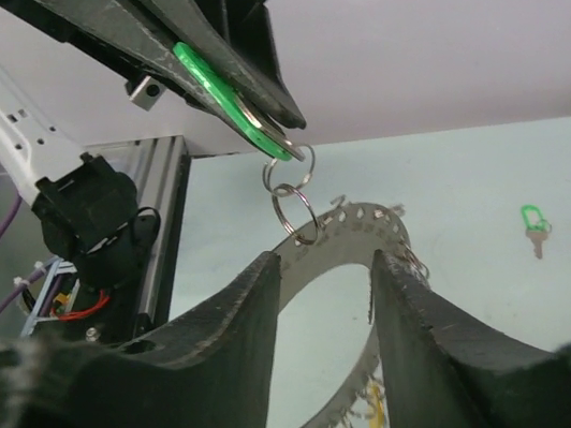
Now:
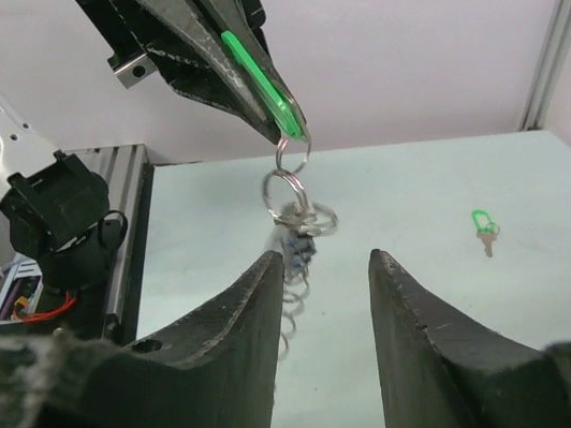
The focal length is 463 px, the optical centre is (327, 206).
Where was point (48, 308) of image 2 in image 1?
[84, 306]
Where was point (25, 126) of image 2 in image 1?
[52, 129]
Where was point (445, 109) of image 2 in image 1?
[496, 92]
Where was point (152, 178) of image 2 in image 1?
[189, 171]
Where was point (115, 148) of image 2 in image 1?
[154, 140]
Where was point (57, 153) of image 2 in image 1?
[84, 156]
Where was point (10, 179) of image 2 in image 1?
[38, 184]
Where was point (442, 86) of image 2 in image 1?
[493, 66]
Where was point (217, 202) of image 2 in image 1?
[251, 196]
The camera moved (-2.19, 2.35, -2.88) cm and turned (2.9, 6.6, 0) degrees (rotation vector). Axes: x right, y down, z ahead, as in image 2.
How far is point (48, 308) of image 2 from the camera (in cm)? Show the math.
Same point in image 1: (84, 306)
Lens distortion: small
Without the rotation = (84, 306) rotated by (-2.9, -6.6, 0) degrees = (7, 339)
Disparity in x = 7 - 48 = -41 px
Pixels from centre = 7 - 327 = -320 px
Depth = (focal length * move right - pixels from centre * move ahead) / disparity = (463 * (-2.19) - (-320) * (-2.88)) / (-41) = (-1013.97 - 921.6) / (-41) = -1935.57 / (-41) = 47.2 cm
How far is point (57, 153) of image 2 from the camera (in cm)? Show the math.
Same point in image 1: (84, 156)
Lens distortion: small
Without the rotation = (84, 156) rotated by (-2.9, -6.6, 0) degrees = (13, 177)
Disparity in x = 13 - 57 = -44 px
Pixels from centre = 13 - 327 = -314 px
Depth = (focal length * move right - pixels from centre * move ahead) / disparity = (463 * (-2.19) - (-314) * (-2.88)) / (-44) = (-1013.97 - 904.32) / (-44) = -1918.29 / (-44) = 43.6 cm
